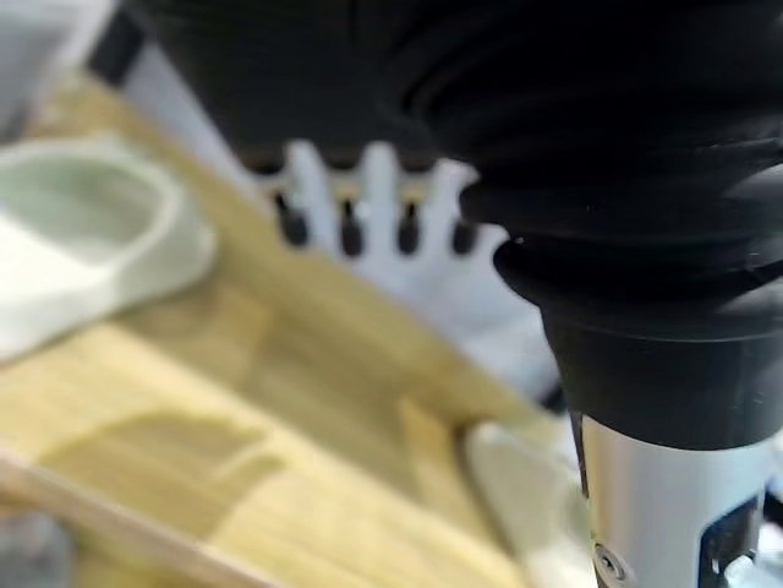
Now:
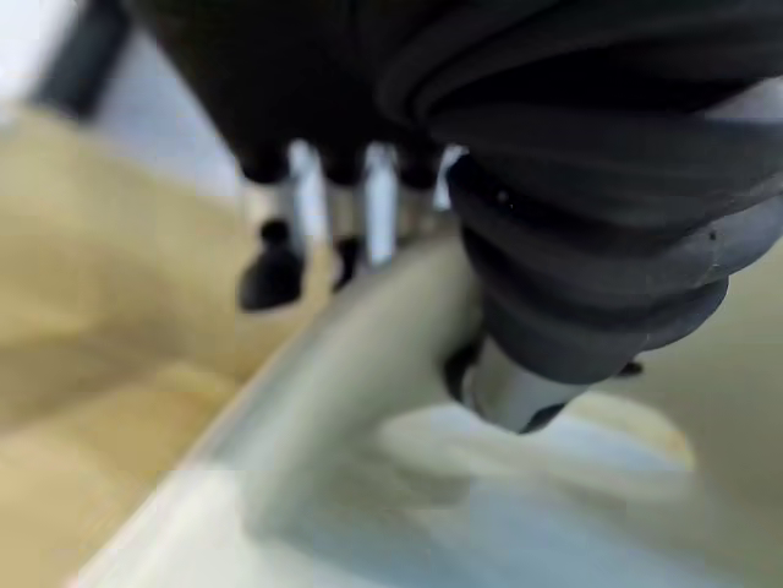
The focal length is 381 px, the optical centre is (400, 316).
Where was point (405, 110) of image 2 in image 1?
on the gripper
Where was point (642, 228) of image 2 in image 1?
on the gripper
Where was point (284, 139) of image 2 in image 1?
on the gripper
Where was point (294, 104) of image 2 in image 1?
on the gripper
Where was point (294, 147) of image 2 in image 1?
on the gripper
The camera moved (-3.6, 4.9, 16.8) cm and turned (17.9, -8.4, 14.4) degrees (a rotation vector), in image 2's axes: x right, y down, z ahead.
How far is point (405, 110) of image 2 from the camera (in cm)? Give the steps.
Same point in image 1: it moves with the camera, so can't triangulate
Depth by eye ≈ 6.9 cm
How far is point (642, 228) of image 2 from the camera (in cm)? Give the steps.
Same point in image 1: it moves with the camera, so can't triangulate
Depth by eye ≈ 5.9 cm
